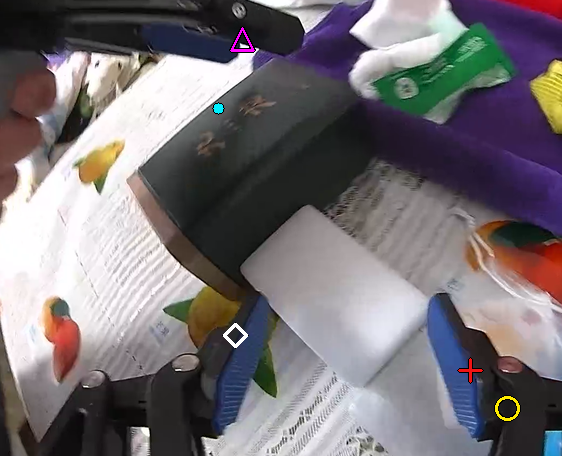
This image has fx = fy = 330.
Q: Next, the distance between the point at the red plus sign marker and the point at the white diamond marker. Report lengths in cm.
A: 6.6cm
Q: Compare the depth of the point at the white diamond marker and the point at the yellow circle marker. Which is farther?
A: the point at the white diamond marker
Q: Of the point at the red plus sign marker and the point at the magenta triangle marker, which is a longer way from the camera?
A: the point at the magenta triangle marker
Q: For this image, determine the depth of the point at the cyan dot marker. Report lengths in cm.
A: 18.1cm
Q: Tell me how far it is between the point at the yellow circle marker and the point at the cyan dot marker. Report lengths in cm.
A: 18.9cm
